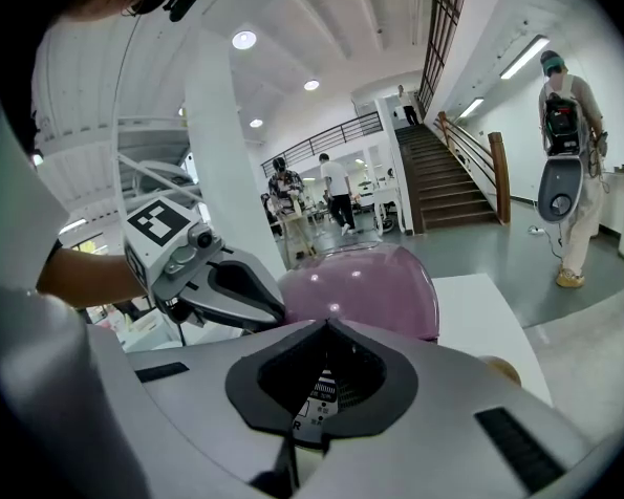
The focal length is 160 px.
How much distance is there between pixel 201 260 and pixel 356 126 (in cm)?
728.8

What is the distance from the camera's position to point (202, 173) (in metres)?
0.742

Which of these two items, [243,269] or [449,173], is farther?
[449,173]

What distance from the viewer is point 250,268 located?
0.183 m

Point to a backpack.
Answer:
(566, 165)

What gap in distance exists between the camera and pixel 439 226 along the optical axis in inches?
76.73

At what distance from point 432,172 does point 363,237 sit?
6.750ft

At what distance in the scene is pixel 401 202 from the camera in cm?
216.1

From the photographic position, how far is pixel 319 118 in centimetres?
555.0

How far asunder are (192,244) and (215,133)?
35.56 inches

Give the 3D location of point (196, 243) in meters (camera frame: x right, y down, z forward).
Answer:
(-0.131, -0.006, 0.161)

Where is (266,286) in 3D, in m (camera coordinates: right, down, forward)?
(-0.050, 0.041, 0.171)

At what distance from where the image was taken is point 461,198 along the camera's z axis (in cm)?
187.6

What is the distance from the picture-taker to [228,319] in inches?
5.65

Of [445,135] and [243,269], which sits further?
[445,135]

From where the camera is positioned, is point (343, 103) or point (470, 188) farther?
point (343, 103)

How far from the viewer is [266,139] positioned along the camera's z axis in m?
6.672

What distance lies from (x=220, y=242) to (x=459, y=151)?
14.691ft

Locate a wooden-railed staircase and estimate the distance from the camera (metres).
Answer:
(446, 186), 2.134 metres
